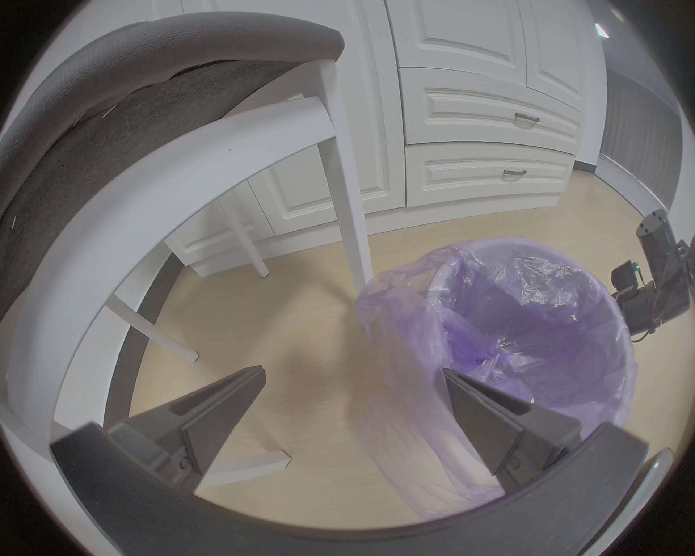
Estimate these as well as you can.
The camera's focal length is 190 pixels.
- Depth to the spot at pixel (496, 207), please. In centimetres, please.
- ~55.0 cm
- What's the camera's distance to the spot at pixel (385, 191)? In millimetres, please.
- ~484 mm
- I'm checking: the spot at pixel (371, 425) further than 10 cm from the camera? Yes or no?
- yes
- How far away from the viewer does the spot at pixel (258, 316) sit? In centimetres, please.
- ~47.2 cm
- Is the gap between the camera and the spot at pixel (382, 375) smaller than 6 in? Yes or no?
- no
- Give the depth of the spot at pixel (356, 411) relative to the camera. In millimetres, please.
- ~289 mm
